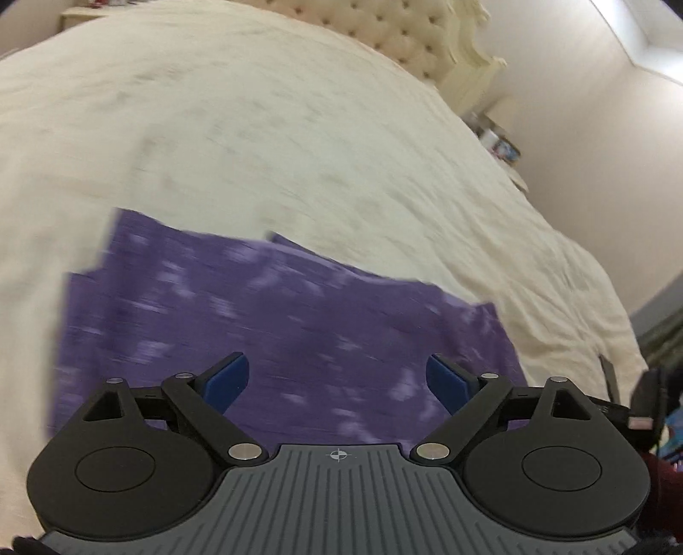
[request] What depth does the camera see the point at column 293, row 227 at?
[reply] It's 14.6in away.
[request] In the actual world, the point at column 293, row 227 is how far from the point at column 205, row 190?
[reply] Estimated: 4.4in.
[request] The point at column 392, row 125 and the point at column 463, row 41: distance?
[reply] Estimated: 43.1in.
